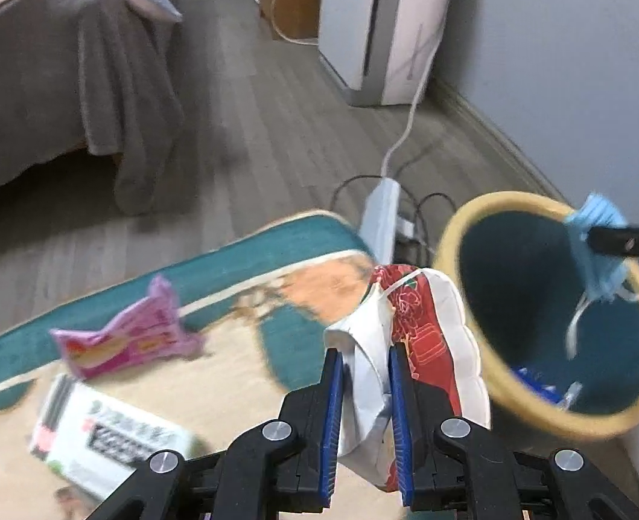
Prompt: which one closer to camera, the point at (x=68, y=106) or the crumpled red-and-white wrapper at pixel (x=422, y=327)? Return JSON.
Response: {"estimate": "crumpled red-and-white wrapper at pixel (x=422, y=327)"}

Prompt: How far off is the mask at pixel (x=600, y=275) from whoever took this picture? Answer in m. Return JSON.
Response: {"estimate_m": 0.189}

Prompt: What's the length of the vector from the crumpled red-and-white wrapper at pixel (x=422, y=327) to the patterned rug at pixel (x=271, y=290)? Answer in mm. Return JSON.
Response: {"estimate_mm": 167}

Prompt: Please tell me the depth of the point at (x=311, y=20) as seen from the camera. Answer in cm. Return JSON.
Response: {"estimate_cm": 129.6}

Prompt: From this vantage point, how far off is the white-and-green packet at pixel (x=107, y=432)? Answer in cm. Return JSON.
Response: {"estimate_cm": 20.3}

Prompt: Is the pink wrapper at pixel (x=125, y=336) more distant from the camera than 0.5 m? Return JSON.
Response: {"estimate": false}

